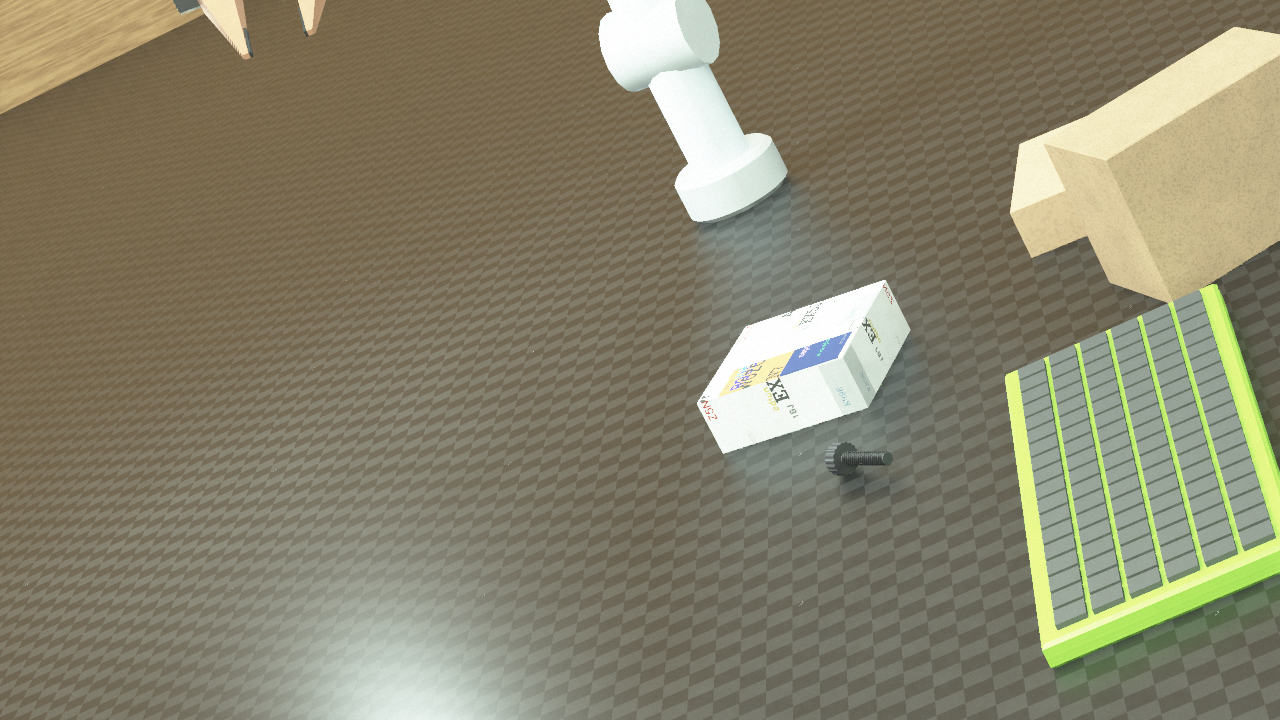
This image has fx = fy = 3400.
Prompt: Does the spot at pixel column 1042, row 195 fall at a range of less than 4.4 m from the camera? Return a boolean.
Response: True

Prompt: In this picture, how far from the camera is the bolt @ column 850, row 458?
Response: Roughly 1.94 m.

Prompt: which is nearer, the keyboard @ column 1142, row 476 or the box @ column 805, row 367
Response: Pretty sure it's the keyboard.

